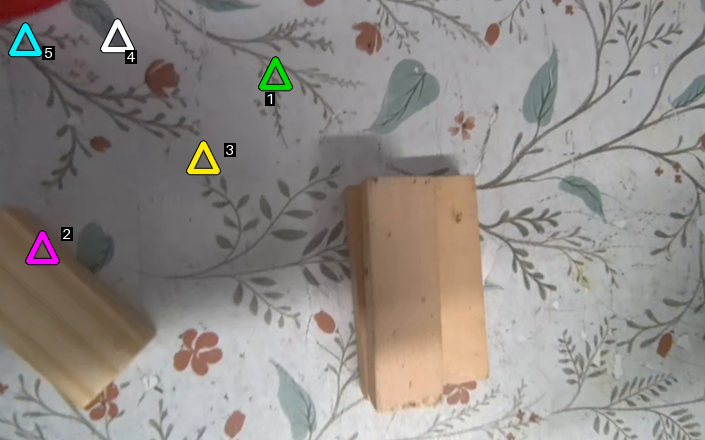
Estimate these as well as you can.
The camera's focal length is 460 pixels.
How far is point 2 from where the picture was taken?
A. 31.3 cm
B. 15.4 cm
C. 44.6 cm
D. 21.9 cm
B
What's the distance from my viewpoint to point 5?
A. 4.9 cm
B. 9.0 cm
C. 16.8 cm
C
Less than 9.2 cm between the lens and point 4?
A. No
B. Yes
A
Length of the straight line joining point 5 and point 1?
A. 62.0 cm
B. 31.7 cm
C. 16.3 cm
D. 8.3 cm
D
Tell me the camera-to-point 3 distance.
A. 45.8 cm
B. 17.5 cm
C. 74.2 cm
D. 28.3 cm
B
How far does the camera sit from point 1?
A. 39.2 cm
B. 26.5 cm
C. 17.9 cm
C
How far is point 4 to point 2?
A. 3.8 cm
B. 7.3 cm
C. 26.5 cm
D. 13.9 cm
B
